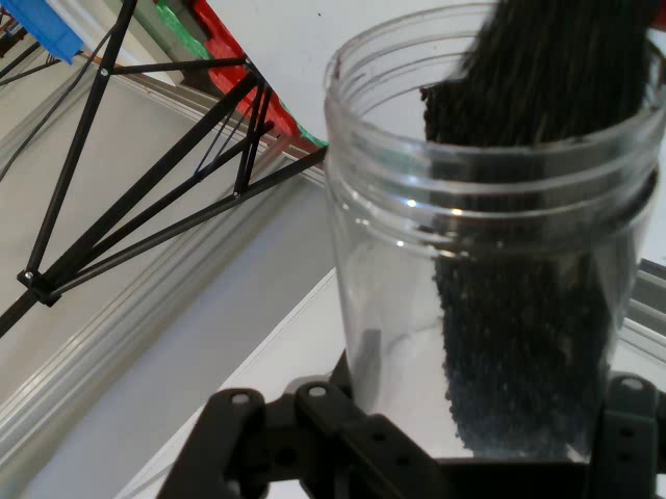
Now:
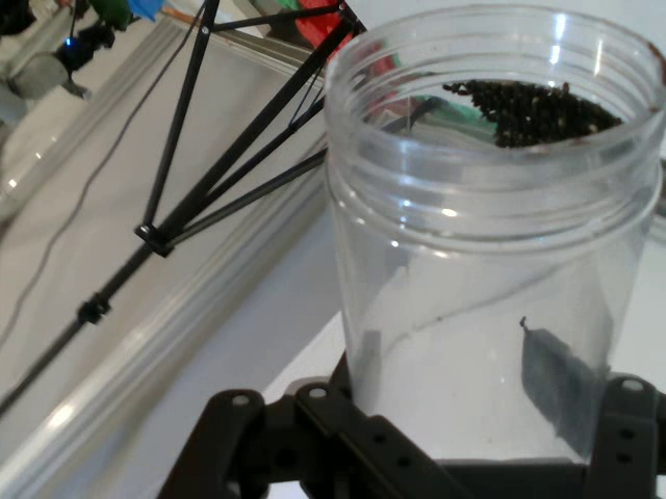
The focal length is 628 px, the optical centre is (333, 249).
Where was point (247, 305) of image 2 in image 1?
[144, 358]
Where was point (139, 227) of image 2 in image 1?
[23, 273]
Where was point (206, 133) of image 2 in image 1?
[116, 178]
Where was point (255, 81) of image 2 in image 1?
[170, 128]
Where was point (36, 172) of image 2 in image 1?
out of view
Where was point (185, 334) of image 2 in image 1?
[75, 389]
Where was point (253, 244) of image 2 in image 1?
[154, 294]
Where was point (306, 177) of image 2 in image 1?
[213, 225]
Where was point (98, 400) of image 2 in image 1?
out of view
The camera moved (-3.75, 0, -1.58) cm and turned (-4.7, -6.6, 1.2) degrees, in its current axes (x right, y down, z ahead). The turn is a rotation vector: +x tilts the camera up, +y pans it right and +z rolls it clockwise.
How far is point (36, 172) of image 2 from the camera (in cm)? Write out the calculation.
Match in image 1: out of view, so can't triangulate
Depth ≈ 293.0 cm
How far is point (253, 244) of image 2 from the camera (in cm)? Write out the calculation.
Match in image 1: (154, 294)
Lens distortion: small
Corrected for the turn = (154, 294) rotated by (4.7, 6.6, -1.2) degrees = (231, 245)
Shift in x = 231 - 253 = -22 px
Pixels from centre = 231 - 333 = -102 px
Depth = (focal length × move right - pixels from centre × move ahead) / shift = (628 × (-3.75) - (-102) × (-1.58)) / (-22) = (-2355 - 161.16) / (-22) = -2516.16 / (-22) = 114.4 cm
